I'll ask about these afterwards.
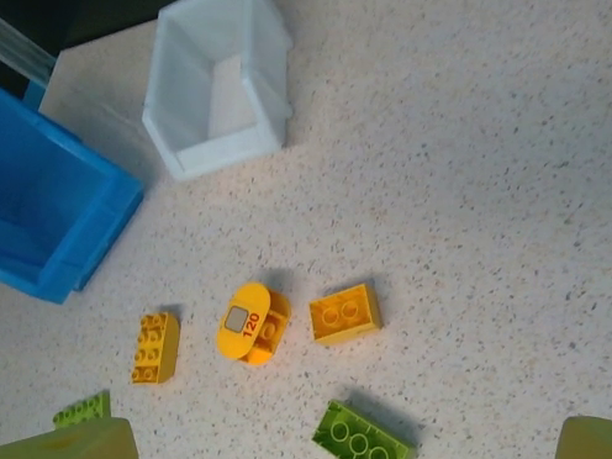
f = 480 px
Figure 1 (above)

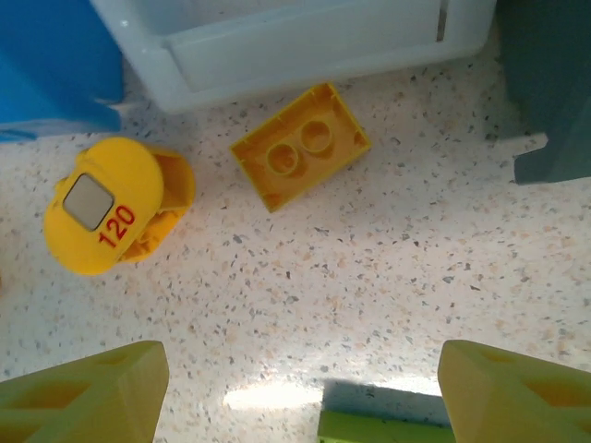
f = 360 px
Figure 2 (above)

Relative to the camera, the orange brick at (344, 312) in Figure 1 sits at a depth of 35.5 cm.
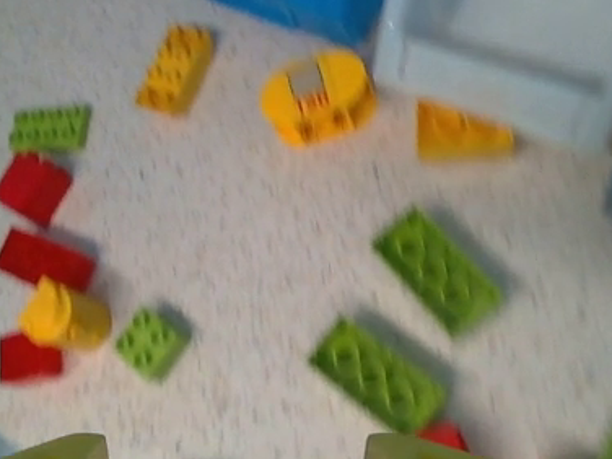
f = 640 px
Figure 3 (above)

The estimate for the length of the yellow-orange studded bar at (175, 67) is 6.2 cm.
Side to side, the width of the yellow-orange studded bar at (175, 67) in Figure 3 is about 3.6 cm.
